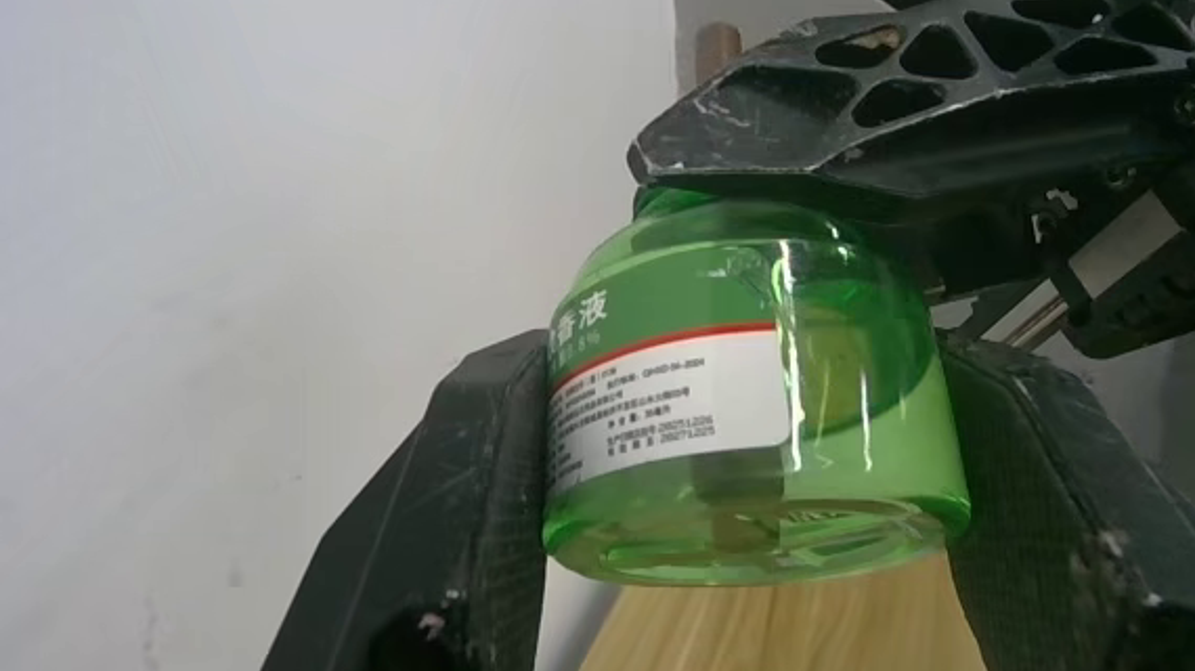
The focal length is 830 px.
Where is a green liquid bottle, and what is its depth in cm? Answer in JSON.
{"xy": [745, 391], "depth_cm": 7.3}
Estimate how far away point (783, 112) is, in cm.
8.6
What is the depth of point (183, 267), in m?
0.271
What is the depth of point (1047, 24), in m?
0.097
